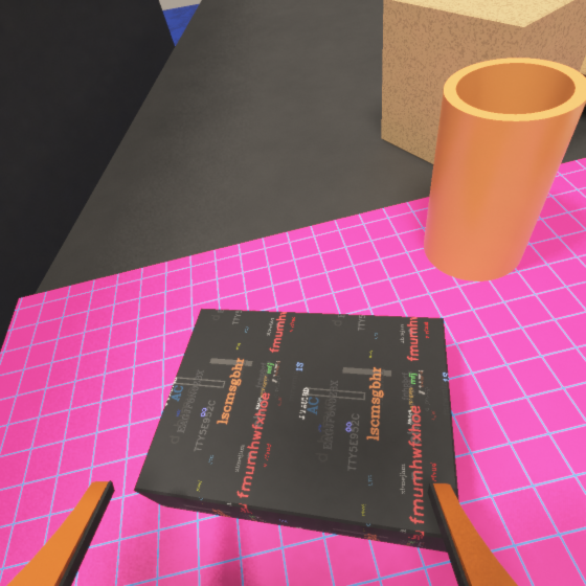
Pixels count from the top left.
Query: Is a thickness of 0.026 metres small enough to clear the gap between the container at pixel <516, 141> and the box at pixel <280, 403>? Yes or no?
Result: yes
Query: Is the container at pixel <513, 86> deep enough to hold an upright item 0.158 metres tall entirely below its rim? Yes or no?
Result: no
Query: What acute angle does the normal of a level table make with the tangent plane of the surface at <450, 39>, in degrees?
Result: 0
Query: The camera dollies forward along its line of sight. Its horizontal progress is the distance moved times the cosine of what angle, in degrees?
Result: 50
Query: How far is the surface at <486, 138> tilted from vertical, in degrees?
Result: 0
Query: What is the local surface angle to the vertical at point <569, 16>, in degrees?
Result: 0
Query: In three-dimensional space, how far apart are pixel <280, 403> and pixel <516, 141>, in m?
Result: 0.126
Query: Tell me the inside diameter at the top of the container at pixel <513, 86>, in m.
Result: 0.040
